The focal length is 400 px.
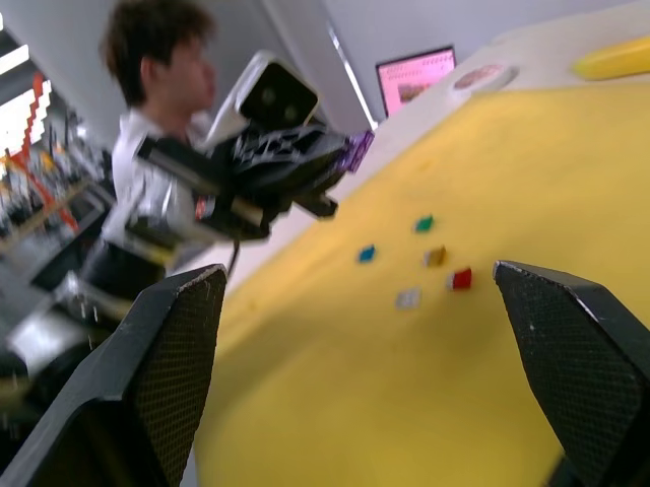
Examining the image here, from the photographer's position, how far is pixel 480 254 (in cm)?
32.1

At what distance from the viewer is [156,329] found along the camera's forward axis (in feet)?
0.21

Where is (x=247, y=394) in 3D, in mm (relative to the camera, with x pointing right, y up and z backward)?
(-63, -125, -325)

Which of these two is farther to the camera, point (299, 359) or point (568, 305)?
point (299, 359)

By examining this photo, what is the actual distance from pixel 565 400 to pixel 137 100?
983 mm

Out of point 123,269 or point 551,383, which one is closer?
point 551,383

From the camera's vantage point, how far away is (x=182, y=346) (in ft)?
0.24

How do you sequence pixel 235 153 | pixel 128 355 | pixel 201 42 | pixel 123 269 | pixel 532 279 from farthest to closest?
pixel 201 42 → pixel 123 269 → pixel 235 153 → pixel 532 279 → pixel 128 355

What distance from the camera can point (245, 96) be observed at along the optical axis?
242mm

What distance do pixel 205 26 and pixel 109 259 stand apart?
768mm

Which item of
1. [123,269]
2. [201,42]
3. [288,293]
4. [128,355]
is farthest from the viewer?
[201,42]

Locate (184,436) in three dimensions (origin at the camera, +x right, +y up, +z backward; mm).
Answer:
(-26, -36, -73)

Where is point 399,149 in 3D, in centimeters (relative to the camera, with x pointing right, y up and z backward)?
(11.5, 13.9, -62.0)

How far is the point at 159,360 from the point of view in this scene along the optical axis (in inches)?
2.53

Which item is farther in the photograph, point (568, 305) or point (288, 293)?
point (288, 293)

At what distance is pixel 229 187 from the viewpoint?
21.9 cm

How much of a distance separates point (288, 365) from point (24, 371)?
0.18 metres

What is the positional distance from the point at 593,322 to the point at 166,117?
3.184ft

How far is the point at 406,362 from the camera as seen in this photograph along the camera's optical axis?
27.1 centimetres

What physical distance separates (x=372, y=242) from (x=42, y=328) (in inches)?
11.40

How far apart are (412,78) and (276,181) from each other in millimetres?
1146

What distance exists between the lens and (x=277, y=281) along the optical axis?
453 millimetres

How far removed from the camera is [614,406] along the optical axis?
0.06 meters
